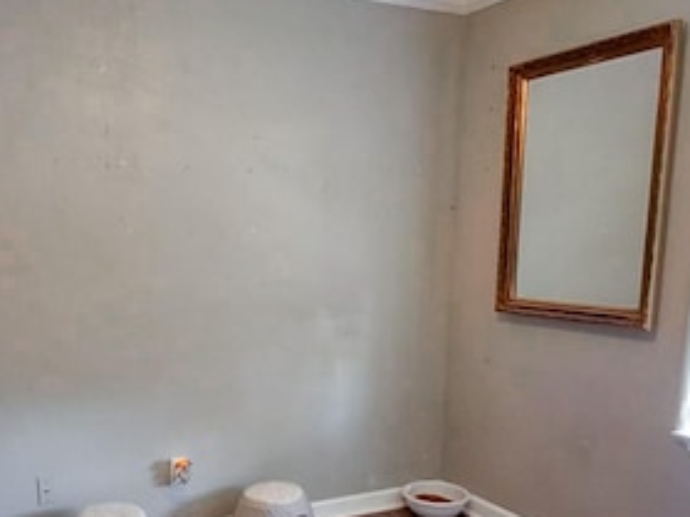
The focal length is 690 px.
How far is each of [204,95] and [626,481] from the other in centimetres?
230

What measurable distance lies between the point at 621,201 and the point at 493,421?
1160mm

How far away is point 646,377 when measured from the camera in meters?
2.86

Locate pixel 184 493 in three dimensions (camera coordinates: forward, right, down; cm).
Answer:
(293, -72, 106)

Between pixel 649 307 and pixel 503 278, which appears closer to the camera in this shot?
pixel 649 307

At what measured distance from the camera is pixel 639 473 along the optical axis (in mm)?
2856

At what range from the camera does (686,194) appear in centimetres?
278

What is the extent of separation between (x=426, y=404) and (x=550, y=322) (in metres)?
0.81

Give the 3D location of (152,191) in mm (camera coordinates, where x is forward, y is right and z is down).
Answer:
(2824, -806, -268)

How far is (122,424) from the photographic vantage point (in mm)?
2767

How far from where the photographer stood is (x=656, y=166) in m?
2.85

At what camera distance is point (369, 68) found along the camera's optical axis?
11.3ft

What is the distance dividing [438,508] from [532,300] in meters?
1.08

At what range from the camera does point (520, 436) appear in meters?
3.33

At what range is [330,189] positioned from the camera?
131 inches

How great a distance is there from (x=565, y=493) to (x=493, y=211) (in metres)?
1.31

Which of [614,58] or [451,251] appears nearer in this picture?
[614,58]

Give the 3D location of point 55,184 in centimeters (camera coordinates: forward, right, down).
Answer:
(260, -113, -29)

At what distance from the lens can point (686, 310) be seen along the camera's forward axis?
9.02 feet

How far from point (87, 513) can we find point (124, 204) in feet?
4.09
